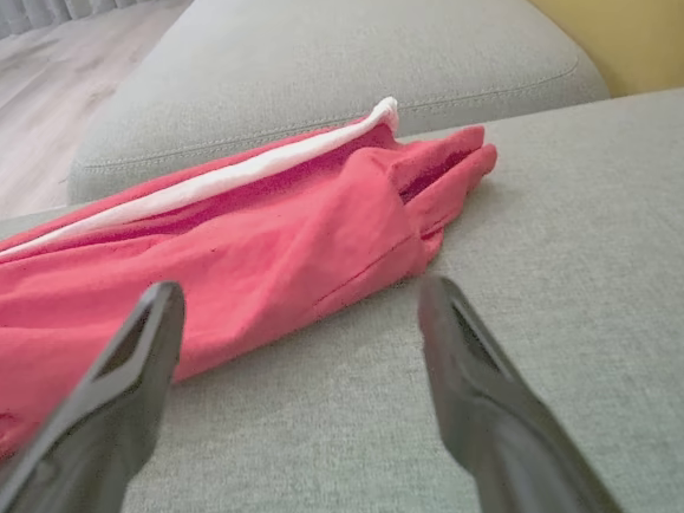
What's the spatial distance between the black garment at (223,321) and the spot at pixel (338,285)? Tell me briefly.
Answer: I can't answer that: there isn't a black garment in the photo.
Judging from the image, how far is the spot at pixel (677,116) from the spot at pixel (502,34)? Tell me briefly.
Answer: Estimated: 282 millimeters.
